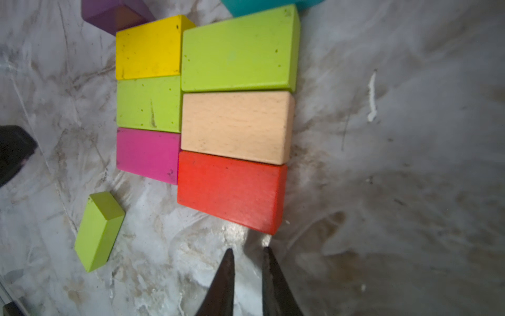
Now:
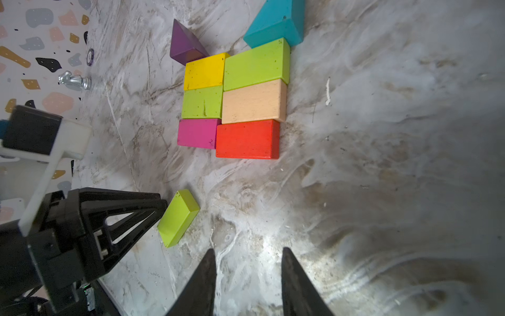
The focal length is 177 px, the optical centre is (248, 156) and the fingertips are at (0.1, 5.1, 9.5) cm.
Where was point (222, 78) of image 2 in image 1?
[179, 65]
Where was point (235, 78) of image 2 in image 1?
[203, 72]
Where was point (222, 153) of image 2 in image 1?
[188, 202]
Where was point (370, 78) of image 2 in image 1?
[460, 77]
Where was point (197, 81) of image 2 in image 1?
[137, 65]
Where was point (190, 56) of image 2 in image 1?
[121, 20]
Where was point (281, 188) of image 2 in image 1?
[288, 251]
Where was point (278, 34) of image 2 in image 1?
out of view
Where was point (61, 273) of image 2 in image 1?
out of view
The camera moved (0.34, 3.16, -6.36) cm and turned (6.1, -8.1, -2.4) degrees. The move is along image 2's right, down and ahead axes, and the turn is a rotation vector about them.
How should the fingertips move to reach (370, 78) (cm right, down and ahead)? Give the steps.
In image 1: (460, 77)
Lens distortion: small
With the camera's turn undone = (460, 77) rotated by (-6.1, 8.1, 2.4) degrees = (525, 96)
Parallax in x = 525 - 370 = 155 px
Pixels from centre = 525 - 248 = 277 px
Depth = (focal length * move right - pixels from centre * move ahead) / parallax = (177 * 0.34 - 277 * (-6.36)) / 155 = (60.18 - (-1761.72)) / 155 = 1821.9 / 155 = 11.8 cm
Right of the camera ~ 8.1 cm
Down from the camera ~ -4.8 cm
From the fingertips = (right, down, depth) - fingertips = (8.1, -4.8, 11.8) - (0.1, 5.1, 9.5) = (8.0, -9.9, 2.3) cm
If I closed now, would that point be between the fingertips? no
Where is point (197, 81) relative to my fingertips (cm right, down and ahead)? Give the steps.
In image 1: (137, 65)
Lens distortion: small
With the camera's turn undone = (137, 65) rotated by (-6.1, 8.1, 2.4) degrees = (176, 90)
Parallax in x = 176 - 197 = -21 px
Pixels from centre = 176 - 248 = -72 px
Depth = (focal length * move right - pixels from centre * move ahead) / parallax = (177 * 0.34 - (-72) * (-6.36)) / (-21) = (60.18 - 457.92) / (-21) = -397.74 / (-21) = 18.9 cm
Right of the camera ~ -5.5 cm
Down from the camera ~ -7.5 cm
From the fingertips = (right, down, depth) - fingertips = (-5.5, -7.5, 18.9) - (0.1, 5.1, 9.5) = (-5.6, -12.6, 9.4) cm
If I closed now, would that point be between the fingertips? no
